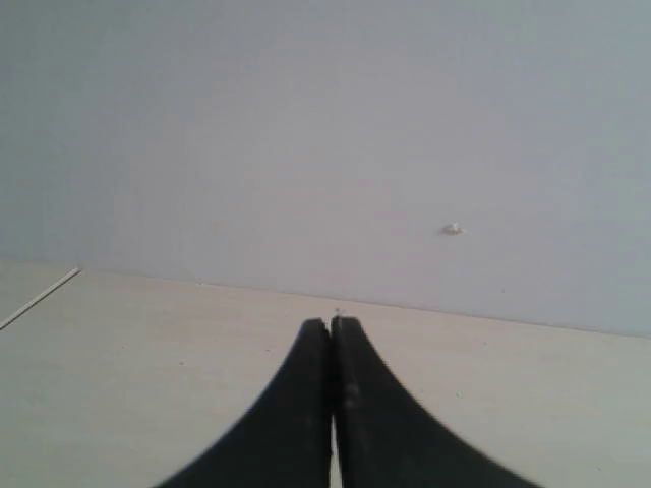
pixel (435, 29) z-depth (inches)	21.9
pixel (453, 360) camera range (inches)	23.0
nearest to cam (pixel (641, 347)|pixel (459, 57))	pixel (459, 57)
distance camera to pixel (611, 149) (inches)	23.4
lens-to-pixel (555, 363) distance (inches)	23.7
